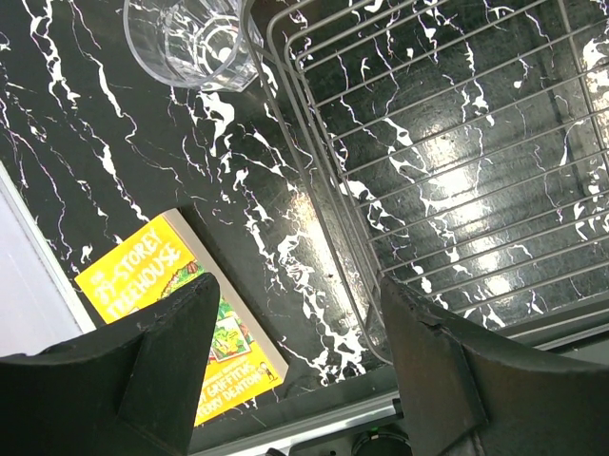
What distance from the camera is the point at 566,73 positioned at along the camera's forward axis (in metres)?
0.29

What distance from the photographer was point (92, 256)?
15.33 inches

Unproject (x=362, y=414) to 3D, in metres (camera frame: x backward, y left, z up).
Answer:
(-0.388, -0.059, -0.193)

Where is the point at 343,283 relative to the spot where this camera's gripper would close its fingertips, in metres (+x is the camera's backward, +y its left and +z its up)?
(-0.202, -0.037, -0.030)

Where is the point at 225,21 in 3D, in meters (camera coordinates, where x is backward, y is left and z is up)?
(-0.319, 0.070, 0.183)

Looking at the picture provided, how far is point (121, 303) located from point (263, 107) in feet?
0.78

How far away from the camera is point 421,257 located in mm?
339

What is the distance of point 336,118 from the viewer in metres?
0.33

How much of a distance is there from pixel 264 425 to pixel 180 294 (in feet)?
1.21

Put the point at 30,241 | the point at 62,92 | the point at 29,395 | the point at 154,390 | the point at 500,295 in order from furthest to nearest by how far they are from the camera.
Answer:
1. the point at 30,241
2. the point at 62,92
3. the point at 500,295
4. the point at 154,390
5. the point at 29,395

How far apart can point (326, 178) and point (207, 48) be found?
155mm

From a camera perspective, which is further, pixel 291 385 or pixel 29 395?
pixel 291 385

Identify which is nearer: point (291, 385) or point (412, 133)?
point (412, 133)

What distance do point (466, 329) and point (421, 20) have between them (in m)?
0.29

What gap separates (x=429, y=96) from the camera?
12.03 inches

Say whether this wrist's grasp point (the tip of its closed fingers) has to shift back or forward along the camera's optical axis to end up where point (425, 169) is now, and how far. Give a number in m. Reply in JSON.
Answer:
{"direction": "forward", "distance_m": 0.173}

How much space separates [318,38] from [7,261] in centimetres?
40.9

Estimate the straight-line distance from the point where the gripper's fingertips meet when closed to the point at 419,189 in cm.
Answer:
21.2

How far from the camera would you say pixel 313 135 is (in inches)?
12.97

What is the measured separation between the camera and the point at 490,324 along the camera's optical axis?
0.34m

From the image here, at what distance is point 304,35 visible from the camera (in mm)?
315

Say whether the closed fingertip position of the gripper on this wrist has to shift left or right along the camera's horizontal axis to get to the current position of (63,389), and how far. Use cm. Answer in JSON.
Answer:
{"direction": "left", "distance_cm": 3.3}

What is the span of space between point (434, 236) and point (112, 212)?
316 mm

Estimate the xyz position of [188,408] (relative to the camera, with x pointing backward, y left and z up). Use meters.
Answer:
(-0.111, 0.035, -0.053)

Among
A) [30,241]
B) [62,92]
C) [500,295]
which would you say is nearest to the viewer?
[500,295]

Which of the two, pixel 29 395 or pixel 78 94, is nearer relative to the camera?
pixel 29 395

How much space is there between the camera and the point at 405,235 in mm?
337
